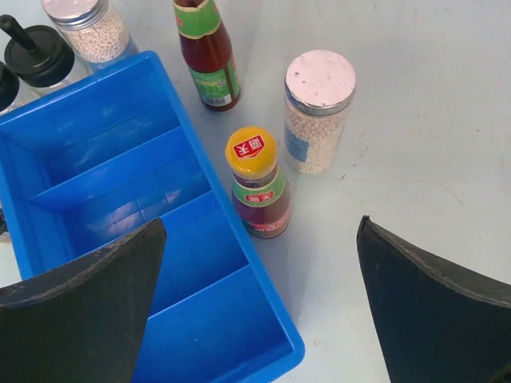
What width must the gripper clear to close on the yellow cap @ [251, 143] in m? Format: JSON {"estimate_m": 0.032}
Looking at the picture, what's the actual width of the bead-filled jar @ [320, 77] in m? Format: JSON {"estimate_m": 0.053}
Estimate the camera's range to the silver-lidded jar @ [87, 20]. (Unit: m) Format: JSON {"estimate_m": 0.318}
Say the depth of the bead-filled jar @ [320, 77]. (Unit: m) Format: JSON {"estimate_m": 0.277}
